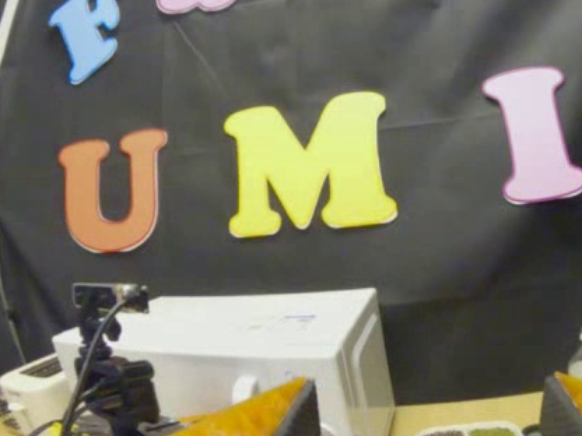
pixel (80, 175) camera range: 105.6 cm
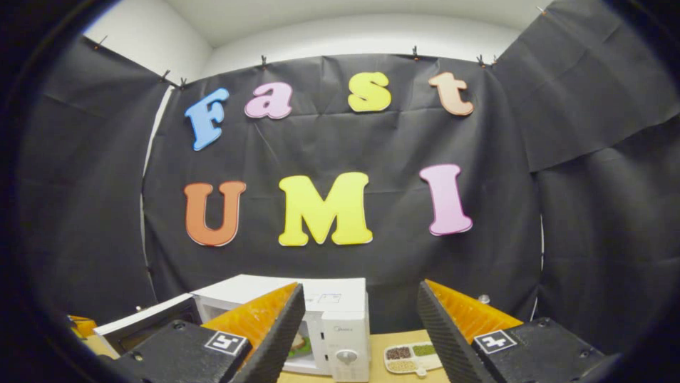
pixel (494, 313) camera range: 8.1 cm
